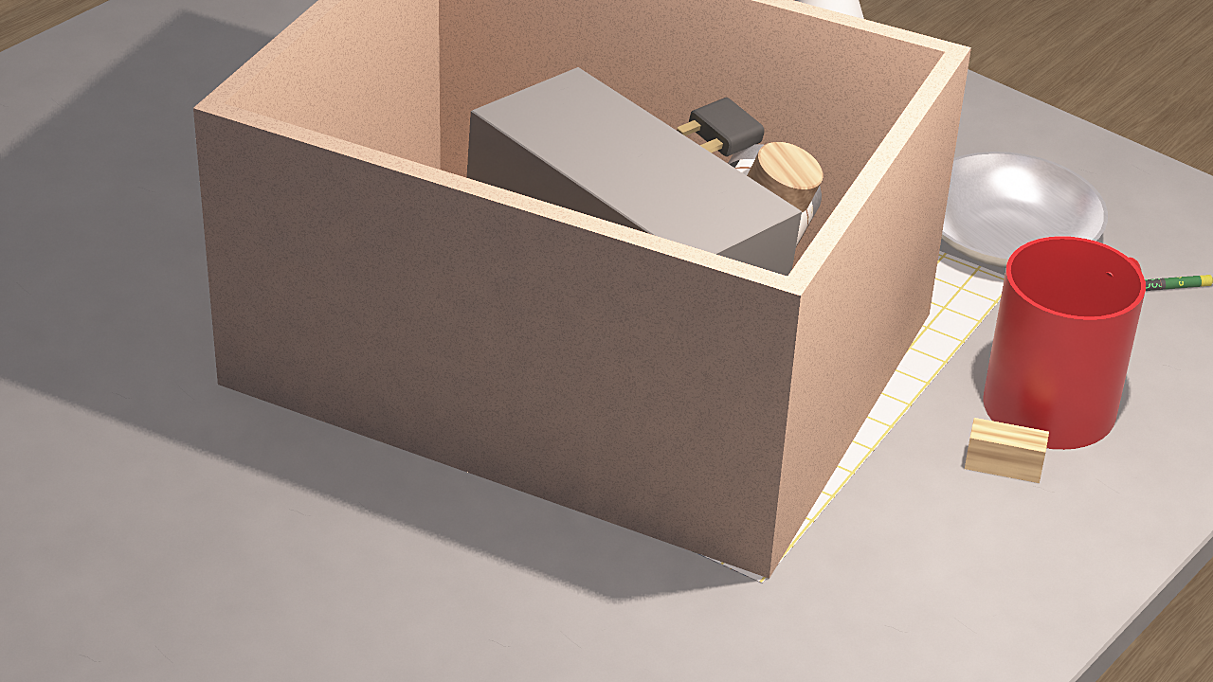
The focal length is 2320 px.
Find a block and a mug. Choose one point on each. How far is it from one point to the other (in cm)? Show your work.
Block: at (1006, 450), depth ~ 149.9 cm
Mug: at (1059, 350), depth ~ 148.7 cm
Gap in the image plane ~ 7.2 cm
Depth gap = 149.9 - 148.7 = 1.2 cm
Total distance = sqrt(gap in the image plane**2 + depth gap**2) = sqrt(7.2**2 + 1.2**2) = 7.3 cm
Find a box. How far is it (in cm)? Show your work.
Location: (626, 170)
Edges: (477, 108), (792, 205)
Span in the image = sqrt((792 - 477)**2 + (205 - 108)**2) = 330 px
Actual span ~ 21.3 cm
Depth = focal length * actual span / span in the image = 2320 * 21.3 / 330 = 149.7 cm
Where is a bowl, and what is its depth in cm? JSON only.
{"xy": [1017, 205], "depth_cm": 174.7}
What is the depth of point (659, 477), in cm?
142.3
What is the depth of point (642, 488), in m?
1.434
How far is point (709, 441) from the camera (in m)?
1.387
